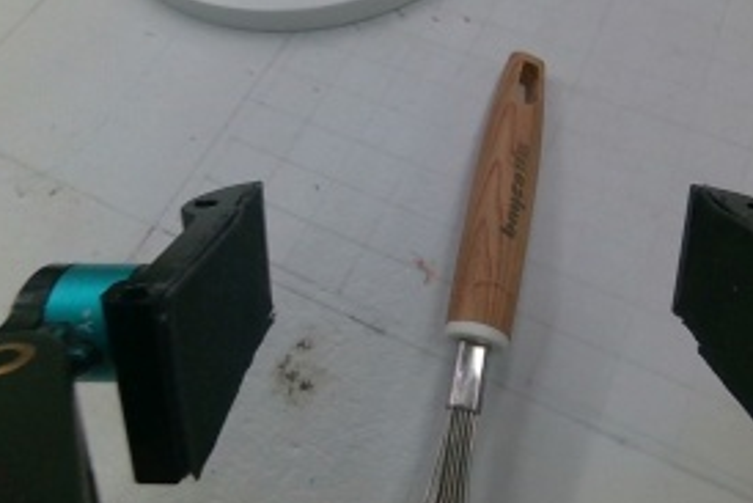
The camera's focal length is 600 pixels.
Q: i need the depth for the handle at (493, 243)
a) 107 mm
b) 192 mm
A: b) 192 mm
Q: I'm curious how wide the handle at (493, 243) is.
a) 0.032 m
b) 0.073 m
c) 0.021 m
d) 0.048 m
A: c) 0.021 m
